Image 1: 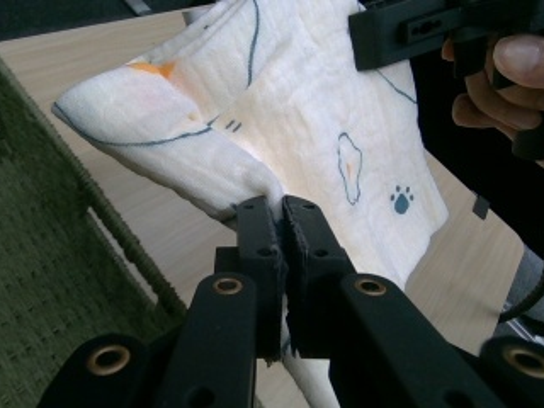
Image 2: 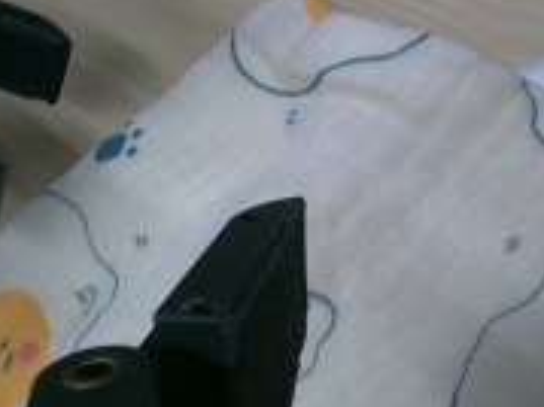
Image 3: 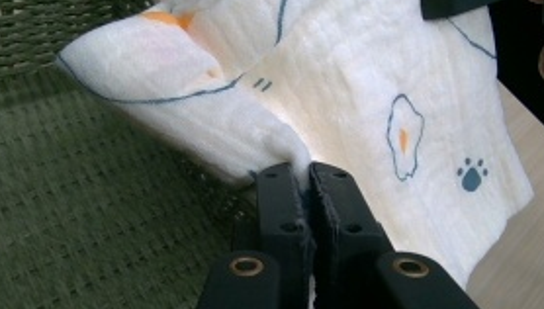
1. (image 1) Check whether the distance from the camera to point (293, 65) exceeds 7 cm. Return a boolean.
true
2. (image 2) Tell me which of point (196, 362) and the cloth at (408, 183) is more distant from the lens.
Probably the cloth at (408, 183).
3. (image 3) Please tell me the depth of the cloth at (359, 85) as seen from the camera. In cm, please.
Looks like 13.5 cm.
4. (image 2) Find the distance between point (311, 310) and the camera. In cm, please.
Approximately 14.8 cm.
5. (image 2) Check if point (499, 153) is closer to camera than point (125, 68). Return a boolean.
true
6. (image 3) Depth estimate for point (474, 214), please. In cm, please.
Looks like 17.5 cm.
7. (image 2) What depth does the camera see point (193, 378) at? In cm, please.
About 6.5 cm from the camera.
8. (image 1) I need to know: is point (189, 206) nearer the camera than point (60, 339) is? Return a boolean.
false
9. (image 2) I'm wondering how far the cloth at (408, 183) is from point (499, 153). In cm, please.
That's roughly 2.2 cm.
